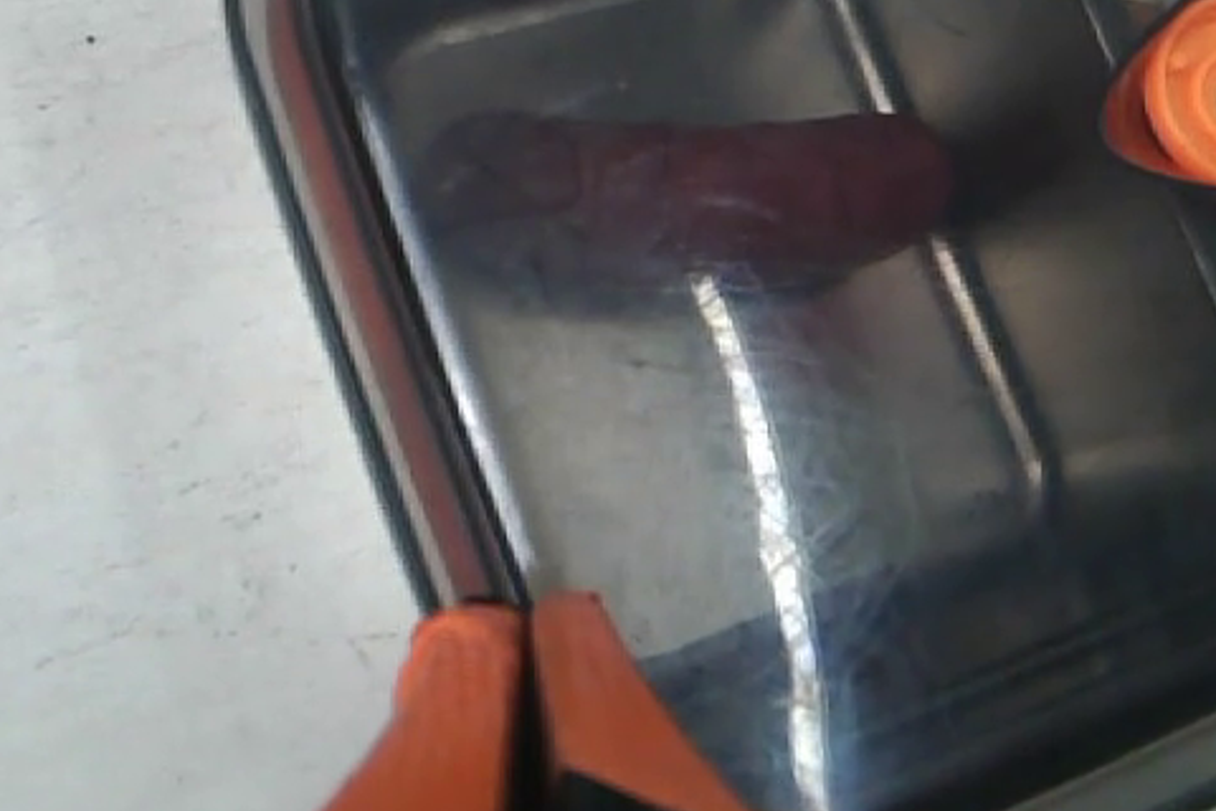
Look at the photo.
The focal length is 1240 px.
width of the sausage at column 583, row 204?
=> 2.4 centimetres
